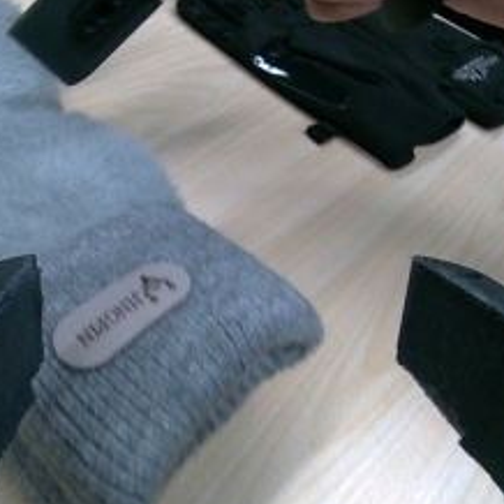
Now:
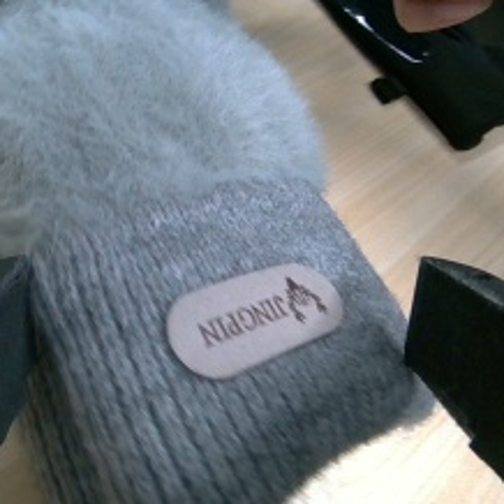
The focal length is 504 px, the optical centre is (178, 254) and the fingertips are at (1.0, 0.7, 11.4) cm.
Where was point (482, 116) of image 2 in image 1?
[406, 138]
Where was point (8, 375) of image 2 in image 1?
[17, 373]
